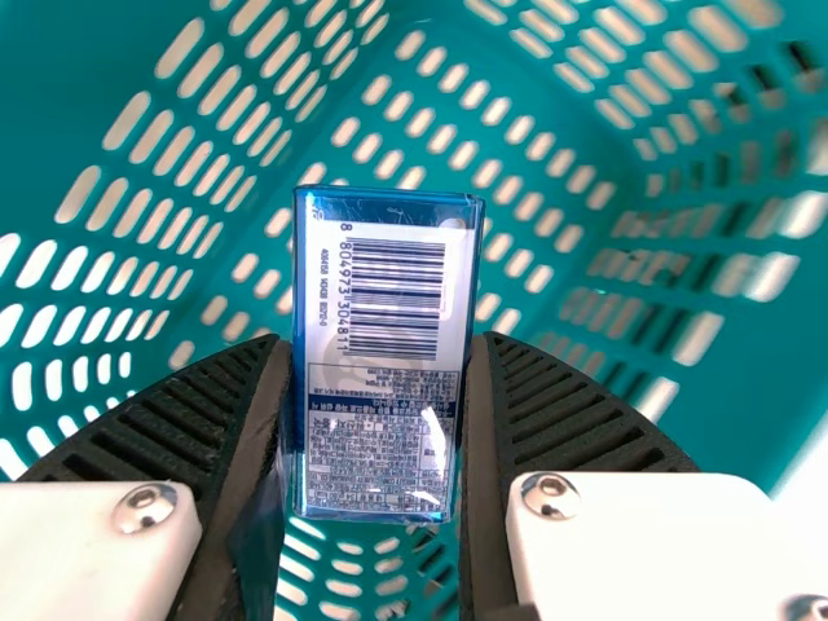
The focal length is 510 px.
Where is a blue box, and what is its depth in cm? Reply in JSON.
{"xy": [388, 202], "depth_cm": 10.6}
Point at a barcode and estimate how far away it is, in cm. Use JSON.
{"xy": [395, 298], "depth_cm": 11.1}
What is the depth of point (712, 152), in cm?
25.7
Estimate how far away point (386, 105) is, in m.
0.325
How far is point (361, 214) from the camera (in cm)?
10.7
